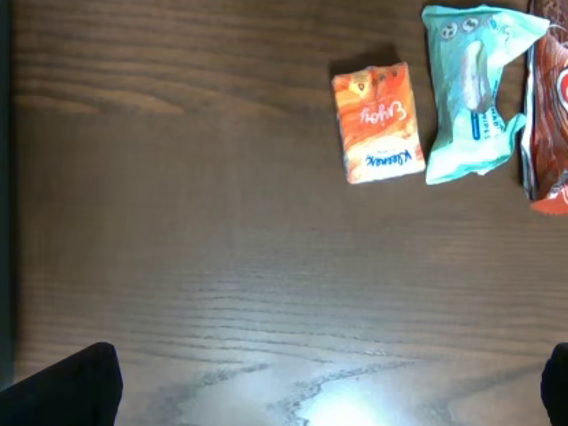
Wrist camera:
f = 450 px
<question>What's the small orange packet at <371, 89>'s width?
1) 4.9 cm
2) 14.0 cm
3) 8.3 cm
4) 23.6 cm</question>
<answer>1</answer>
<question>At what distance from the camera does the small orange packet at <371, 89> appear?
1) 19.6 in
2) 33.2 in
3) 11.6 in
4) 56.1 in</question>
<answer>3</answer>
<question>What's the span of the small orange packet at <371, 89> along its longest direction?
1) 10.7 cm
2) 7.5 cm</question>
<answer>2</answer>
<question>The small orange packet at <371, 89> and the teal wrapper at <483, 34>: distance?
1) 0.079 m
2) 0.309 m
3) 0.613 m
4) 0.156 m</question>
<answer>1</answer>
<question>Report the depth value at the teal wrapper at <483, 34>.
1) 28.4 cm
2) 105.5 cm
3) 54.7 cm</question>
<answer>1</answer>
